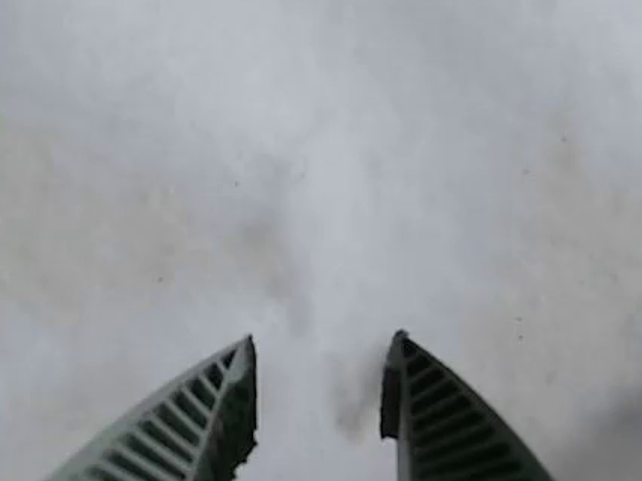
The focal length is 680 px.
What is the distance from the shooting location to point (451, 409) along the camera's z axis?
11.2 centimetres

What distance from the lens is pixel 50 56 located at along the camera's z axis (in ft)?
0.478

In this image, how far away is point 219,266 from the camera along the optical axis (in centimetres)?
15.0

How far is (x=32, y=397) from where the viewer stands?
0.148 meters

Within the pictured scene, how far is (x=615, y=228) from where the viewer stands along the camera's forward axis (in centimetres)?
15.6

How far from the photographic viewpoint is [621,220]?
0.156 m

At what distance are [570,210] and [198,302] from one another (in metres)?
0.086

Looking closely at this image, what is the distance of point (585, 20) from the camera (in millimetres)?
154

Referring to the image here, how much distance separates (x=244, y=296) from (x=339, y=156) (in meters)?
0.038

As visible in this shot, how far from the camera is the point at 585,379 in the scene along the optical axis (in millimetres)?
156

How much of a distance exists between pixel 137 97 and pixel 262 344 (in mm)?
61

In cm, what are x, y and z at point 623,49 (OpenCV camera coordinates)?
(6.7, -4.2, 15.4)

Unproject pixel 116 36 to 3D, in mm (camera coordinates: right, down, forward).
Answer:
(-44, -44, 147)

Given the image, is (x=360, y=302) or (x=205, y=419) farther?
(x=360, y=302)

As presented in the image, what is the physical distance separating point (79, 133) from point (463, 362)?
0.325 feet

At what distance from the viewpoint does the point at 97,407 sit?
14.9cm

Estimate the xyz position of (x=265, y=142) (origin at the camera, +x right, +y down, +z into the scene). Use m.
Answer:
(-0.012, -0.022, 0.150)

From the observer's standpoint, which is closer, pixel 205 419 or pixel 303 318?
pixel 205 419

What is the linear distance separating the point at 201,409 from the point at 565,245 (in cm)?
9.3

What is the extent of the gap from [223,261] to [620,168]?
0.298 feet

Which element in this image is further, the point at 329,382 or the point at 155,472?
the point at 329,382
